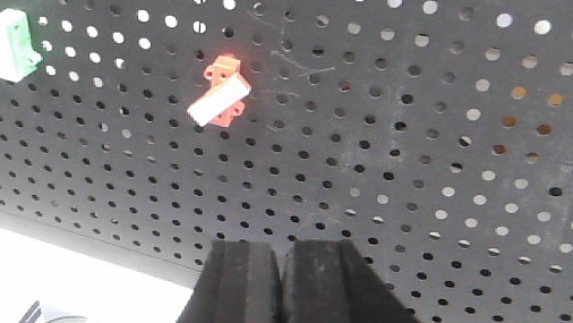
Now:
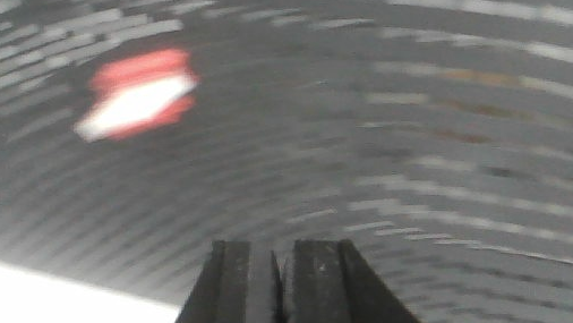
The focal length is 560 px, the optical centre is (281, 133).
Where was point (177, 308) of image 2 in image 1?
hidden
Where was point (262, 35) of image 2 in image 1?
[375, 50]
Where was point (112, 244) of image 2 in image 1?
[202, 218]
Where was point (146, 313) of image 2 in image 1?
hidden
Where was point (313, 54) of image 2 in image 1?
[421, 74]
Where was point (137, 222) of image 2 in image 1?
[228, 203]
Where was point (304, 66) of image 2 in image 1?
[411, 83]
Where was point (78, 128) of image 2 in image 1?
[189, 112]
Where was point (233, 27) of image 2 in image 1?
[349, 40]
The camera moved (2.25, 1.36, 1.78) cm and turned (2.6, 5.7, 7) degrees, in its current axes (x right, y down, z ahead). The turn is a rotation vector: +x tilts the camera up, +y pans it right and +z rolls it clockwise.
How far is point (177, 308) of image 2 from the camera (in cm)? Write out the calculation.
In image 1: hidden, so can't triangulate
Depth by eye ≈ 35.6 cm
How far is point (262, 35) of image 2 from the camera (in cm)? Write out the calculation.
In image 1: (375, 50)
Lens distortion: small
With the camera's turn undone = (375, 50) rotated by (-2.6, -5.7, -7) degrees = (309, 69)
Disparity in x = 309 − 262 = 47 px
Pixels from centre = 309 − 281 = 28 px
Depth = (focal length × move right − pixels from centre × move ahead) / disparity = (560 × 2.25 − 28 × 1.78) / 47 = (1260 − 49.84) / 47 = 1210.16 / 47 = 25.7 cm
